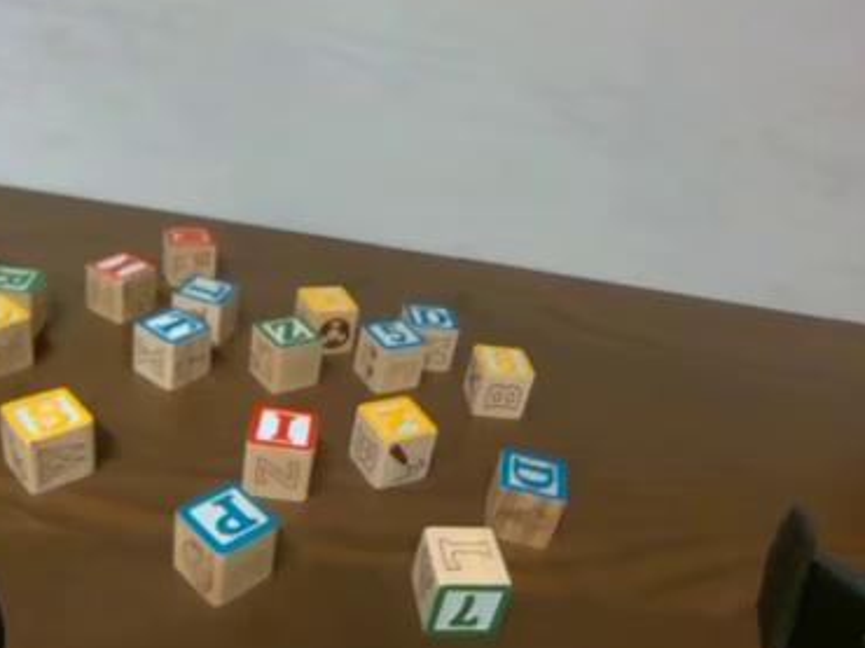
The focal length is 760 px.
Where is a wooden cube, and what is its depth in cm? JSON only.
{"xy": [47, 440], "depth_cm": 31.7}
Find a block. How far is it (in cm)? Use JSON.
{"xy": [225, 522], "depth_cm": 29.2}
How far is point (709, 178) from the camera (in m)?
0.599
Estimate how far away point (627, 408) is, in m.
0.476
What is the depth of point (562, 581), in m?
0.338
